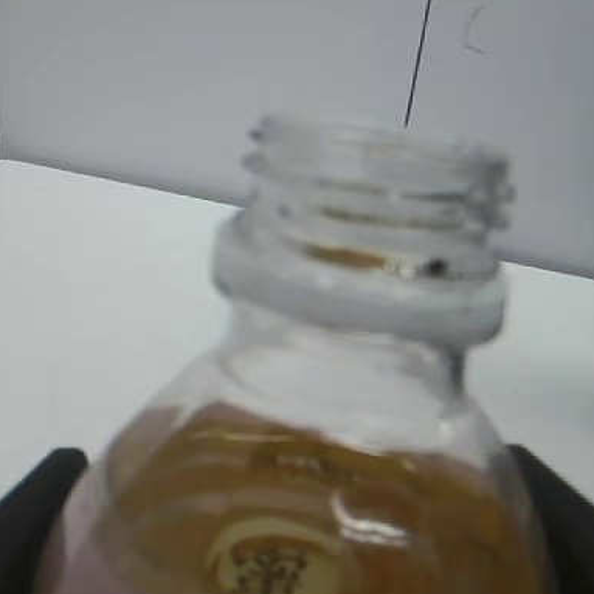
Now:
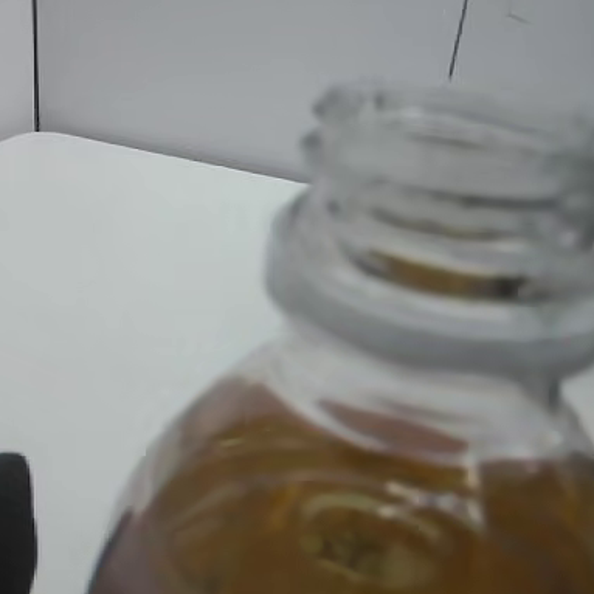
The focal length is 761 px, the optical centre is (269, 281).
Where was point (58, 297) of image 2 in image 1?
[5, 331]
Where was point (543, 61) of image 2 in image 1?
[502, 92]
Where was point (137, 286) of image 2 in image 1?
[88, 319]
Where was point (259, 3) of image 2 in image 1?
[220, 33]
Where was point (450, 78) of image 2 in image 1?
[410, 108]
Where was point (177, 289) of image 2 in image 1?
[130, 322]
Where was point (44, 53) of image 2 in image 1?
[3, 80]
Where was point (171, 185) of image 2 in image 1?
[130, 214]
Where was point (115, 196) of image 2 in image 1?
[72, 225]
